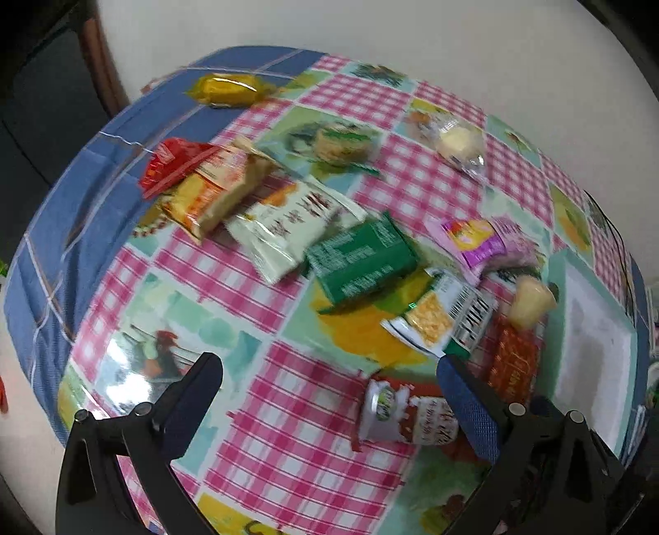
[request] hey which is further back, the spot at (253, 270) or the spot at (448, 106)
(A) the spot at (253, 270) (B) the spot at (448, 106)
[reply] (B)
[request] Tell me the distance from the viewpoint to the spot at (290, 380).
(A) 15.7 cm (B) 24.8 cm
[reply] (A)
[request] In three-dimensional space, how far apart are the spot at (253, 270) and the spot at (427, 85)?
(A) 126.0 cm (B) 70.3 cm (C) 225.6 cm (D) 39.3 cm
[reply] (D)
[request] Checking: how far is the spot at (222, 323) from my camera right now?
(A) 52.6 cm (B) 29.5 cm (C) 93.8 cm (D) 16.5 cm
[reply] (D)
[request] Tell me if the spot at (427, 85) is beyond 22 cm from the camera.
(A) Yes (B) No
[reply] (A)
[request] Depth of the spot at (148, 107) from the viewer?
(A) 148.2 cm (B) 24.5 cm (C) 44.7 cm (D) 81.3 cm
[reply] (B)
